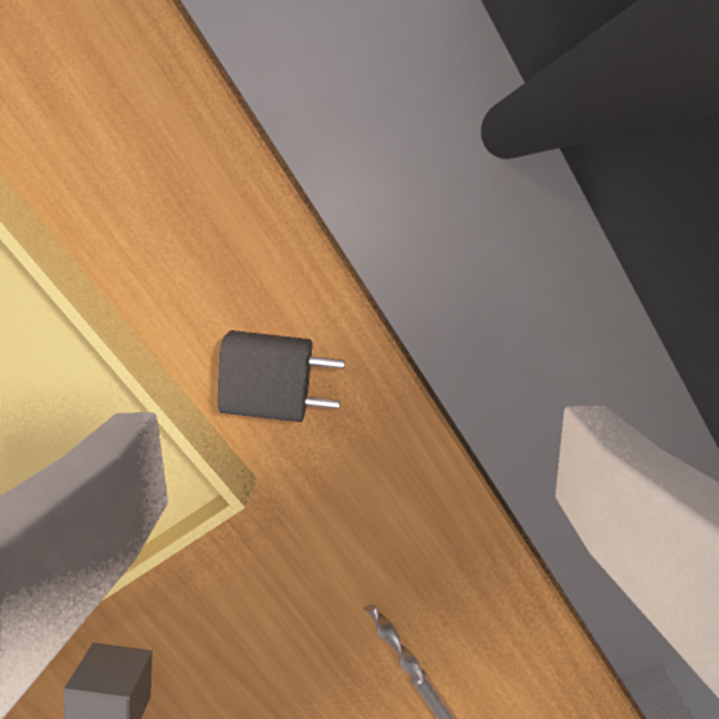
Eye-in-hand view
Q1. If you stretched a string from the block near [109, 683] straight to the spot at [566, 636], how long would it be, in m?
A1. About 0.235m.

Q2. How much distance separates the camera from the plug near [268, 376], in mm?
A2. Close to 246mm.

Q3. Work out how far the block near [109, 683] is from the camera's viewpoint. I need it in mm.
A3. It's 292mm away.

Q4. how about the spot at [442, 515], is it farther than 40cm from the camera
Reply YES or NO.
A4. NO

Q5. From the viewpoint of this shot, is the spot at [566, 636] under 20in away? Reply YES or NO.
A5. YES

